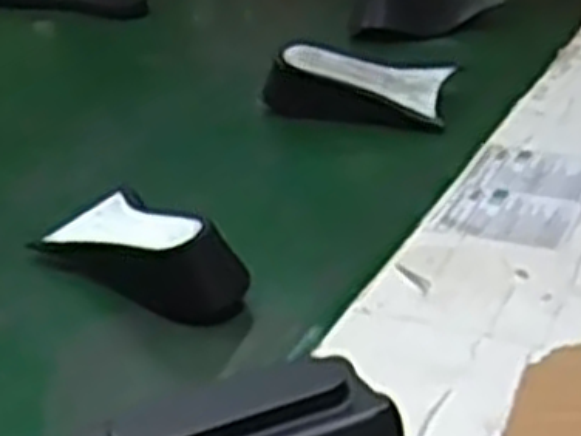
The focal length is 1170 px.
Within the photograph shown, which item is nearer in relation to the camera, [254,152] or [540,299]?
[540,299]

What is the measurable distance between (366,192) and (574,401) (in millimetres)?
332

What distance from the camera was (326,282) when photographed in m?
0.76

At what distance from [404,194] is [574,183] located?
13.0 cm

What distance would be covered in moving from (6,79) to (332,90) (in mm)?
337

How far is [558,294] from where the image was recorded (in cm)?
69.5

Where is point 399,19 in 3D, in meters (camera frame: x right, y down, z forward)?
(0.107, -0.195, 1.156)

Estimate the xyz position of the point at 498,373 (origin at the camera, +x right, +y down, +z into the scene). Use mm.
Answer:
(108, 81, 620)

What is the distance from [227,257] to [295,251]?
0.392ft

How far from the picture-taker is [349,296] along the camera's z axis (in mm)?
720

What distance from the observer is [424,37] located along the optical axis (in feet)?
3.77

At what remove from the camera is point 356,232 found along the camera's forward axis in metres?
0.84

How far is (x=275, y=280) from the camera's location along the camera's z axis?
78.2 cm

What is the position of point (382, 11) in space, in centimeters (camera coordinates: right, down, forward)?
(9.0, -20.2, 115.4)

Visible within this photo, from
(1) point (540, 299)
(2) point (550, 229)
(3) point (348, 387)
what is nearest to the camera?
(3) point (348, 387)

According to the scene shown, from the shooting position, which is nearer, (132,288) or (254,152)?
(132,288)

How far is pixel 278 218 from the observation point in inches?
34.58

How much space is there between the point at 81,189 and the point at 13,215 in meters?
0.06

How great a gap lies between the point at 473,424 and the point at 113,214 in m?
0.31

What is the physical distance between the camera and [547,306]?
682mm

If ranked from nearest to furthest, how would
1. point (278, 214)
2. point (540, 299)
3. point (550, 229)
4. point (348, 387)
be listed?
1. point (348, 387)
2. point (540, 299)
3. point (550, 229)
4. point (278, 214)

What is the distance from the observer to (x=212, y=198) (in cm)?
90.1

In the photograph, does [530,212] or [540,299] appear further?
[530,212]
